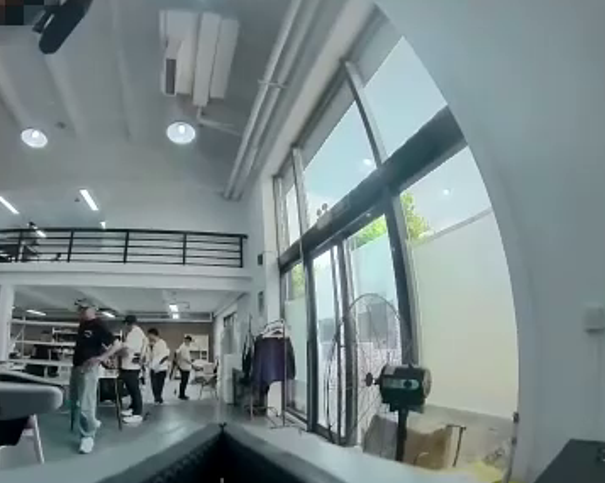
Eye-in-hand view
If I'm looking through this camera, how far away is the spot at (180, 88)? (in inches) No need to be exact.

That's 144 inches.

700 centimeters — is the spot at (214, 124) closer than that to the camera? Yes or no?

yes

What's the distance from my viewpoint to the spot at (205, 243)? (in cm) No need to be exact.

Roughly 527 centimeters.

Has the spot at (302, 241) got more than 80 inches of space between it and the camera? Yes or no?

yes

